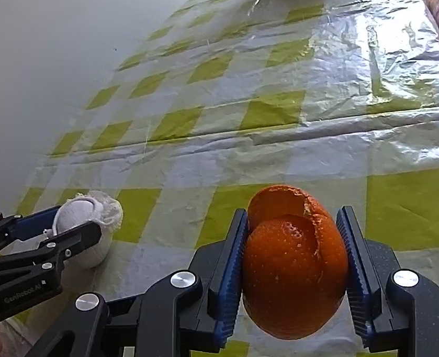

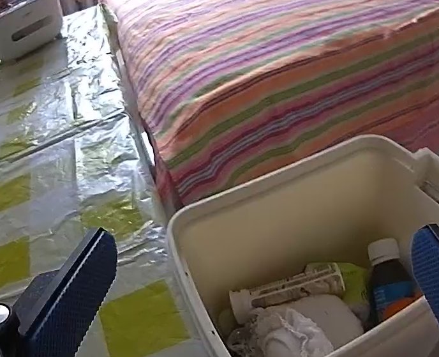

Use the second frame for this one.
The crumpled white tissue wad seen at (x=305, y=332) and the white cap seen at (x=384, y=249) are 6 inches apart.
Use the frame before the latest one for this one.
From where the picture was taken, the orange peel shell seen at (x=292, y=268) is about 3 inches away.
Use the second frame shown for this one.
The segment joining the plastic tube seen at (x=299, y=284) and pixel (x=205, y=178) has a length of 7 inches.
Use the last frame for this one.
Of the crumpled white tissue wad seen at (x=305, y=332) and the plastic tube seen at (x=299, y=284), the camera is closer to the crumpled white tissue wad.
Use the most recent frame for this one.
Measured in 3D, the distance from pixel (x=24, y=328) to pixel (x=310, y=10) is 26 inches.
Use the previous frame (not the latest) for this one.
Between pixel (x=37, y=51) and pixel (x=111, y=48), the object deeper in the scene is pixel (x=111, y=48).
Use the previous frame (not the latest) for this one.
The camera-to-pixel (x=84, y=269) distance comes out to 10 inches.
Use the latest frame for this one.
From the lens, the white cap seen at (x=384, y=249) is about 14 inches away.
